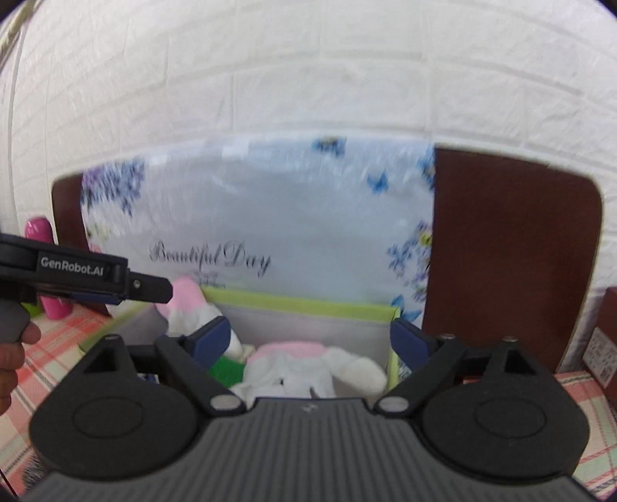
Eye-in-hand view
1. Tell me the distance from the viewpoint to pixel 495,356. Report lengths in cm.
I'd say 7.1 centimeters.
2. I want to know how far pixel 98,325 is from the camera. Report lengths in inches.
Its depth is about 14.5 inches.
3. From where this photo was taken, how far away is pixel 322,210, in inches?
I'd estimate 10.1 inches.
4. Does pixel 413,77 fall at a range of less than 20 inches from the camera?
Yes
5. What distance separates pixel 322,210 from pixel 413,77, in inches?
Looks like 6.1 inches.
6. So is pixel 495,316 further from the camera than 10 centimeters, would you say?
Yes
